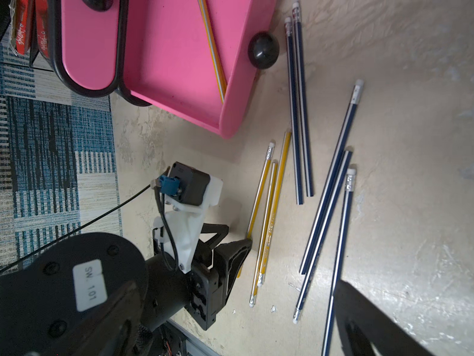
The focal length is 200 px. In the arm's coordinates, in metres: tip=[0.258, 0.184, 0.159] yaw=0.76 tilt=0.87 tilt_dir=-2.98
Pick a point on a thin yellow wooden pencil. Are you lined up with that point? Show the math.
Thin yellow wooden pencil: pixel (274, 162)
Going straight down, the gripper lands at: (341, 233)
Gap right in the picture: about -0.076 m
Gap up in the picture: about 0.067 m
Picture right, in the arm's axes = (cos(yaw), sin(yaw)) = (cos(0.76), sin(0.76)) = (0.725, 0.689)
Picture up, in the arm's axes = (-sin(yaw), cos(yaw)) = (-0.689, 0.725)
Move = gap right * picture right + gap up * picture up = -0.076 * (0.725, 0.689) + 0.067 * (-0.689, 0.725) = (-0.101, -0.004) m
Goal = tip + move = (0.258, 0.184) + (-0.101, -0.004) = (0.157, 0.180) m
Length of the move = sqrt((-0.101)^2 + (-0.004)^2) = 0.101 m
Lined up (within 0.02 m)? 0.101 >= 0.02, so no
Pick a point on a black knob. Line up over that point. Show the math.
Black knob: pixel (264, 47)
Going straight down, the gripper lands at: (341, 233)
Gap right in the picture: about -0.052 m
Gap up in the picture: about 0.166 m
Picture right, in the arm's axes = (cos(yaw), sin(yaw)) = (cos(0.76), sin(0.76)) = (0.725, 0.689)
Picture up, in the arm's axes = (-sin(yaw), cos(yaw)) = (-0.689, 0.725)
Move = gap right * picture right + gap up * picture up = -0.052 * (0.725, 0.689) + 0.166 * (-0.689, 0.725) = (-0.152, 0.085) m
Goal = tip + move = (0.258, 0.184) + (-0.152, 0.085) = (0.106, 0.269) m
Length of the move = sqrt((-0.152)^2 + 0.085^2) = 0.174 m
Lined up already (within 0.02 m)? 0.174 >= 0.02, so no
